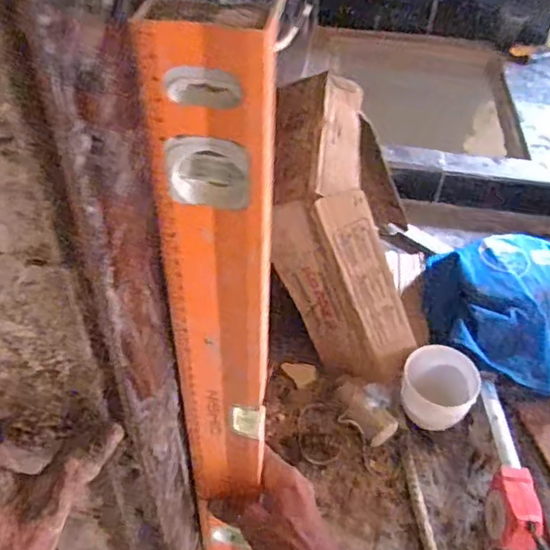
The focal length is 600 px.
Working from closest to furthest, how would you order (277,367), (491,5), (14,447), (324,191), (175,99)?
(175,99) < (14,447) < (324,191) < (277,367) < (491,5)

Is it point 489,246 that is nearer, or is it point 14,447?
point 14,447

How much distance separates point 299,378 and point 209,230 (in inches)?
21.79

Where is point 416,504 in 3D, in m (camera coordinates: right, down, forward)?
(0.172, 0.278, 0.721)

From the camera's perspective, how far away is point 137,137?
26.6 centimetres

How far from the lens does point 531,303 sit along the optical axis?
0.862m

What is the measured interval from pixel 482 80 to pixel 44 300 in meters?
1.583

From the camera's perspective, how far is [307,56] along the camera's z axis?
1.488 m

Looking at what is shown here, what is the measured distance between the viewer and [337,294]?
742 millimetres

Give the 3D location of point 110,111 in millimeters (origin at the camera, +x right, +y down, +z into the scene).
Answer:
(-65, -65, 235)

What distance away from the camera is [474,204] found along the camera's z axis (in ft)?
3.812

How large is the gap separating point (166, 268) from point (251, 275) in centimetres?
4.9

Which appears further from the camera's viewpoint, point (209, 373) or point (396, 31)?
point (396, 31)

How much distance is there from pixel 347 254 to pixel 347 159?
0.406 feet

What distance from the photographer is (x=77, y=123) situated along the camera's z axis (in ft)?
0.683

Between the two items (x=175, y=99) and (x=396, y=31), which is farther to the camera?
(x=396, y=31)

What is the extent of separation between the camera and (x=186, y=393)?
42.9 centimetres

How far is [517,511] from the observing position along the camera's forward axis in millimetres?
657

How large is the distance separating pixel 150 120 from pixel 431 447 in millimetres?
654

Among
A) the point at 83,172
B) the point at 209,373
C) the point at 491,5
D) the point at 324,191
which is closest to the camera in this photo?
the point at 83,172

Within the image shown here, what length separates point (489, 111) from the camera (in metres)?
1.611

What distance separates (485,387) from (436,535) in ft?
0.700

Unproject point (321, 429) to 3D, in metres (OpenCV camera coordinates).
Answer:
(0.061, 0.206, 0.796)
